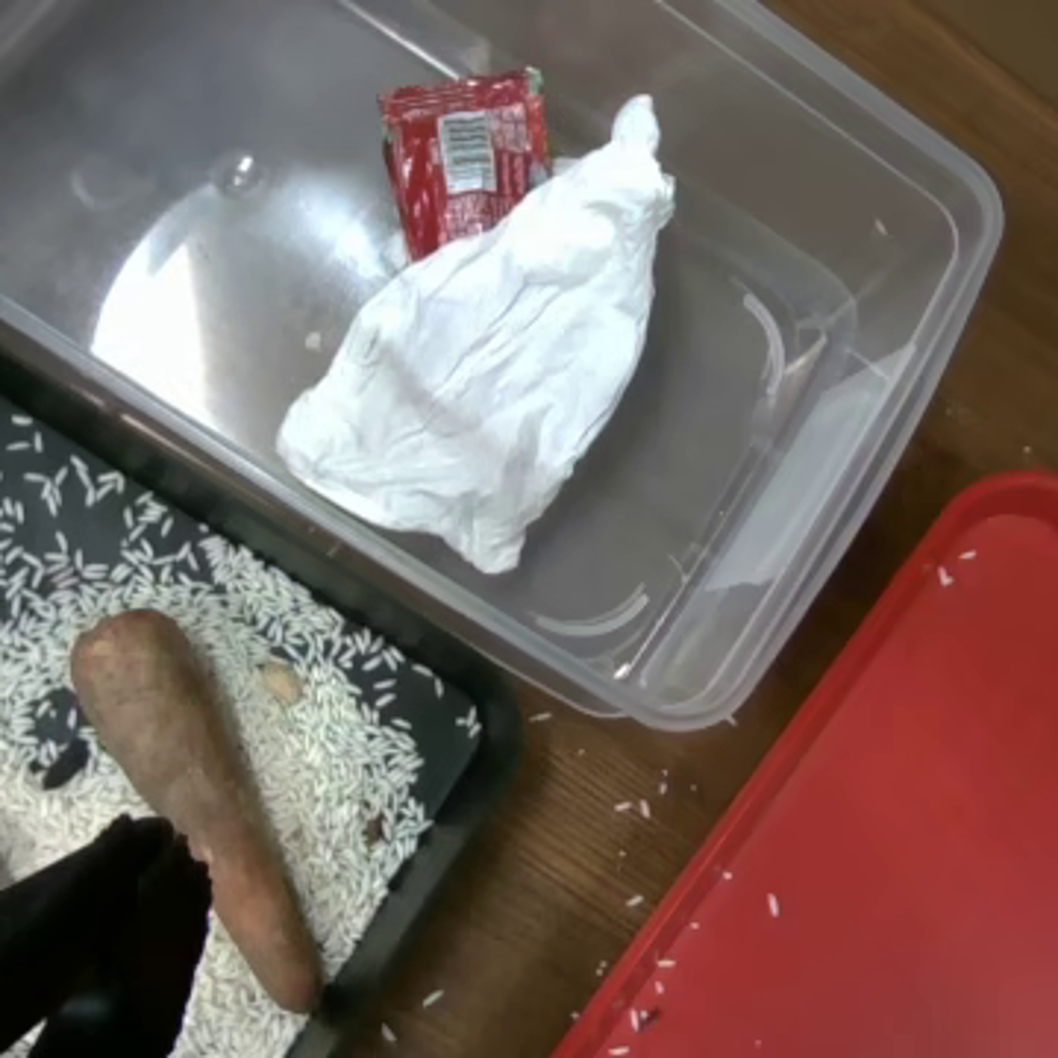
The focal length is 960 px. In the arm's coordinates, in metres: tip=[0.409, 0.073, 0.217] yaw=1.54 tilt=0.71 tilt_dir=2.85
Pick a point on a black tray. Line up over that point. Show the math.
Black tray: pixel (454, 771)
Going straight down, the gripper lands at: (506, 785)
Gap right in the picture ≈ -0.017 m
Gap up in the picture ≈ 0.004 m
Picture right, in the arm's axes = (cos(yaw), sin(yaw)) = (cos(1.54), sin(1.54)) = (0.031, 1.000)
Picture up, in the arm's axes = (-sin(yaw), cos(yaw)) = (-1.000, 0.031)
Move = gap right × picture right + gap up × picture up = -0.017 × (0.031, 1.000) + 0.004 × (-1.000, 0.031) = (-0.005, -0.017) m
New position = tip + move = (0.409, 0.073) + (-0.005, -0.017) = (0.404, 0.056) m
Distance to move = √((-0.005)² + (-0.017)²) = 0.018 m
Lined up already (within 0.02 m)? 0.018 < 0.02, so yes
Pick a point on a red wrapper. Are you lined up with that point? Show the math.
Red wrapper: pixel (462, 163)
Going straight down, the gripper lands at: (506, 785)
Gap right in the picture ≈ -0.024 m
Gap up in the picture ≈ 0.201 m
Picture right, in the arm's axes = (cos(yaw), sin(yaw)) = (cos(1.54), sin(1.54)) = (0.031, 1.000)
Picture up, in the arm's axes = (-sin(yaw), cos(yaw)) = (-1.000, 0.031)
Move = gap right × picture right + gap up × picture up = -0.024 × (0.031, 1.000) + 0.201 × (-1.000, 0.031) = (-0.202, -0.018) m
New position = tip + move = (0.409, 0.073) + (-0.202, -0.018) = (0.207, 0.055) m
Distance to move = √((-0.202)² + (-0.018)²) = 0.203 m
Lined up (within 0.02 m)? 0.203 ≥ 0.02, so no
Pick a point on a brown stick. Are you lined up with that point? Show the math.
Brown stick: pixel (189, 780)
Going straight down, the gripper lands at: (506, 785)
Gap right in the picture ≈ -0.090 m
Gap up in the picture ≈ 0.002 m
Picture right, in the arm's axes = (cos(yaw), sin(yaw)) = (cos(1.54), sin(1.54)) = (0.031, 1.000)
Picture up, in the arm's axes = (-sin(yaw), cos(yaw)) = (-1.000, 0.031)
Move = gap right × picture right + gap up × picture up = -0.090 × (0.031, 1.000) + 0.002 × (-1.000, 0.031) = (-0.005, -0.090) m
New position = tip + move = (0.409, 0.073) + (-0.005, -0.090) = (0.404, -0.017) m
Distance to move = √((-0.005)² + (-0.090)²) = 0.090 m
Lined up (within 0.02 m)? 0.090 ≥ 0.02, so no
